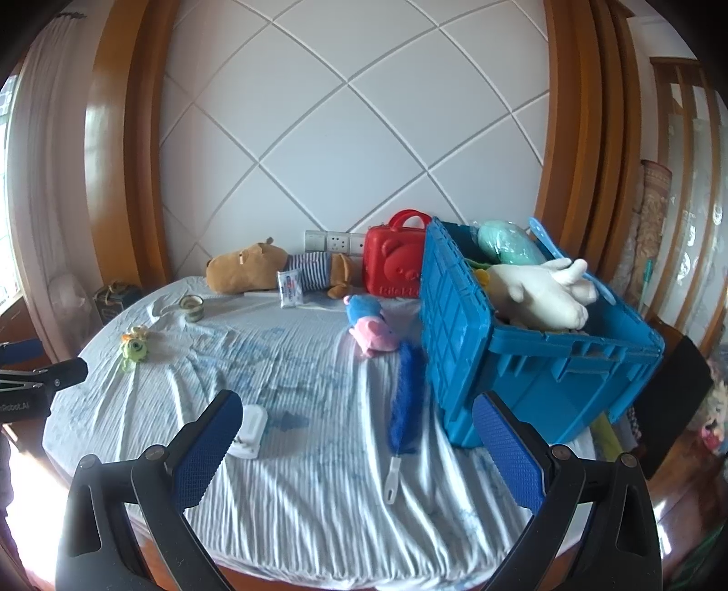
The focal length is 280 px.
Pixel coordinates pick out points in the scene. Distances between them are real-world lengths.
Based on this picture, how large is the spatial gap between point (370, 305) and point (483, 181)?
0.636 meters

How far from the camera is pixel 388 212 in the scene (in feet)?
3.146

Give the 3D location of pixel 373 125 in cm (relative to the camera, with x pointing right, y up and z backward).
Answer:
(5.1, 62.8, -80.0)

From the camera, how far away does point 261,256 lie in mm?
832

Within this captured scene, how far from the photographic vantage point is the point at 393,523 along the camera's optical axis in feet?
1.102

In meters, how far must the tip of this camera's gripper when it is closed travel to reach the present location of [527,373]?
0.305

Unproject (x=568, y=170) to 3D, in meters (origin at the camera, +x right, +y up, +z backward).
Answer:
(0.763, 0.510, -0.704)

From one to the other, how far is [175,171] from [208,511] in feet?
3.776

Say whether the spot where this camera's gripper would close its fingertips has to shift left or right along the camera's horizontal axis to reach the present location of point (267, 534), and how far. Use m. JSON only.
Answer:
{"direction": "left", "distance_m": 0.136}

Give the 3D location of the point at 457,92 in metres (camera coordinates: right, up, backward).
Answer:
(0.347, 0.759, -0.710)

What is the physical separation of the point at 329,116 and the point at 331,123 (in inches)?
1.16

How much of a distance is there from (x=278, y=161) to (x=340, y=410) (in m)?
0.840

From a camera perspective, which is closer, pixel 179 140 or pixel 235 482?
pixel 235 482

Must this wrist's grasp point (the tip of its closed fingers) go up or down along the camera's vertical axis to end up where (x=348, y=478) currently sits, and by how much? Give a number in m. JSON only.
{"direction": "down", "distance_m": 0.243}

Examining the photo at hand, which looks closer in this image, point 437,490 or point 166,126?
point 437,490

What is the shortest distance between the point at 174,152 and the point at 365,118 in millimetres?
762

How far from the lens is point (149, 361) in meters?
0.579

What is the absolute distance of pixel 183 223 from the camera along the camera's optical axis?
3.198 feet

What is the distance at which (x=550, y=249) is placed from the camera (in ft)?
1.553

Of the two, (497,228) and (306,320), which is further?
(306,320)

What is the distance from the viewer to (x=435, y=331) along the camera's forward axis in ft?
1.656

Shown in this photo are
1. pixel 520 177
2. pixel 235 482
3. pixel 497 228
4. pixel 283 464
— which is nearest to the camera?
pixel 235 482

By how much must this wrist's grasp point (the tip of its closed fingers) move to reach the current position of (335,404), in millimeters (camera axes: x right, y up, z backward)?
(-48, -155, -422)

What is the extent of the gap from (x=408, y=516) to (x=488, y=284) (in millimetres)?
400

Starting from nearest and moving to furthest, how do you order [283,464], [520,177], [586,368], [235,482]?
[586,368], [235,482], [283,464], [520,177]

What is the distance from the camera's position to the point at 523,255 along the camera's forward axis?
51.2 centimetres

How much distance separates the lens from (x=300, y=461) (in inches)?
16.90
